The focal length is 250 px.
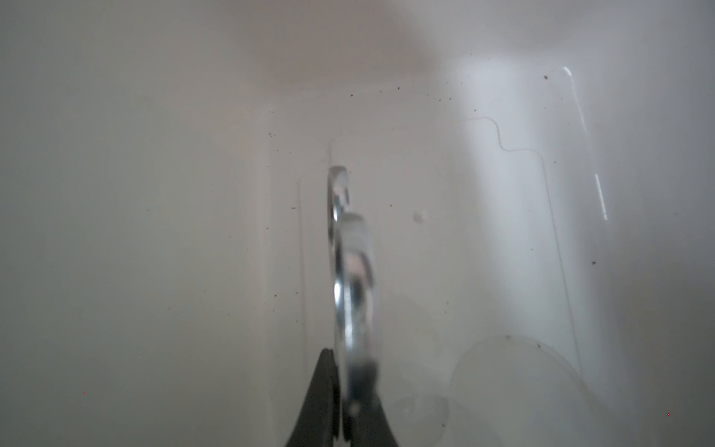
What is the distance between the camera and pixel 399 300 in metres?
0.136

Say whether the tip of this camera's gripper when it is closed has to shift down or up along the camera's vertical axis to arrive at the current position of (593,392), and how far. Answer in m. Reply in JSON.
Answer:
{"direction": "down", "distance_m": 0.026}

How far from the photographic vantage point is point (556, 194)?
131 millimetres

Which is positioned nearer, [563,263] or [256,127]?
[563,263]

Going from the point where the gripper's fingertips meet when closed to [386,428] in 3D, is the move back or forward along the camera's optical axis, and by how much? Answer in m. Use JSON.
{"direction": "back", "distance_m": 0.035}

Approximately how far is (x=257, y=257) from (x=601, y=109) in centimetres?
19.6

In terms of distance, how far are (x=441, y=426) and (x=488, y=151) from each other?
0.137 meters

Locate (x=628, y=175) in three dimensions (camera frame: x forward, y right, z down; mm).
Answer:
(117, 135, -19)

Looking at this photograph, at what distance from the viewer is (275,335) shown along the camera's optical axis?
142 millimetres

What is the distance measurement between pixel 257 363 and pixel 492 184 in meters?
0.160

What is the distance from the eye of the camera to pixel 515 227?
0.430ft

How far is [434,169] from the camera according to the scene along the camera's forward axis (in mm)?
141

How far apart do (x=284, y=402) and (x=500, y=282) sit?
13.0cm

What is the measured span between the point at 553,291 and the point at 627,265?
1.31 inches

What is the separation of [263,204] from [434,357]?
0.124m

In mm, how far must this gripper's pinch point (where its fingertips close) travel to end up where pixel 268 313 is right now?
64

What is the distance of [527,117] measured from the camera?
138 millimetres

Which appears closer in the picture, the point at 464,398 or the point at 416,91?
the point at 464,398

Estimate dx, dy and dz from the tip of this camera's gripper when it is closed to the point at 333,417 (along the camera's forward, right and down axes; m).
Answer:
(-0.027, -0.001, -0.001)

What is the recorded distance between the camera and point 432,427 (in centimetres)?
12.5

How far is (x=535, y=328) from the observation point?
0.407 ft

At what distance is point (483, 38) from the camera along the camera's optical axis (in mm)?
130

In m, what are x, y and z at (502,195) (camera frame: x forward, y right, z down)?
(0.134, 0.087, -0.012)

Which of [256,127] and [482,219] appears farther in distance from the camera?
[256,127]

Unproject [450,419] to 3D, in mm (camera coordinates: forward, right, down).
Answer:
(124, 55, 94)
